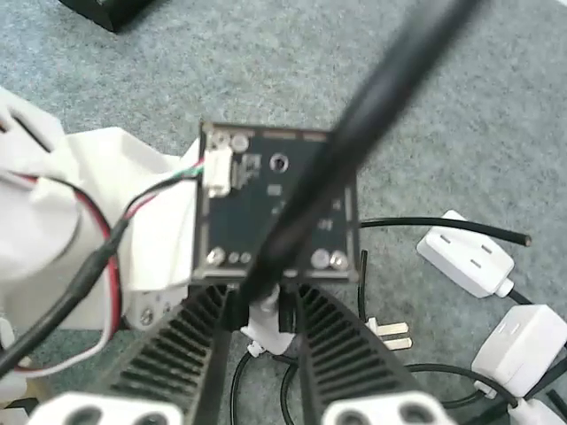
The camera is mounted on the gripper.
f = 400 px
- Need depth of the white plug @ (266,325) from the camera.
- about 12.8 centimetres
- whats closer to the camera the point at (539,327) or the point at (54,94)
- the point at (539,327)
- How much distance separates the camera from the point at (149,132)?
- about 26.4 centimetres
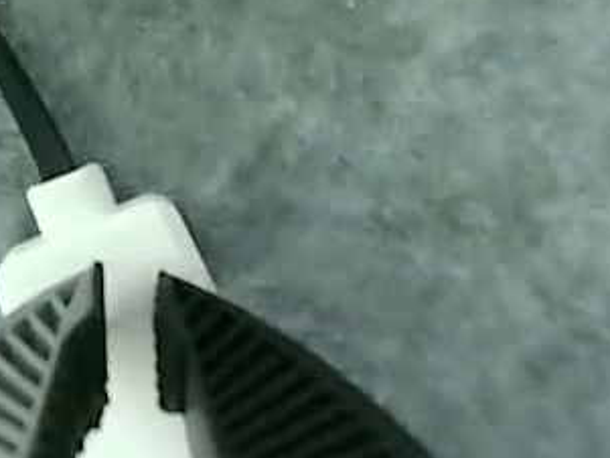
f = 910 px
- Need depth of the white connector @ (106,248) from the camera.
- about 12.5 centimetres
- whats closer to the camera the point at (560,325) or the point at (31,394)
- the point at (31,394)
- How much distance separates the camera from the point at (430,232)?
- about 14.4 centimetres
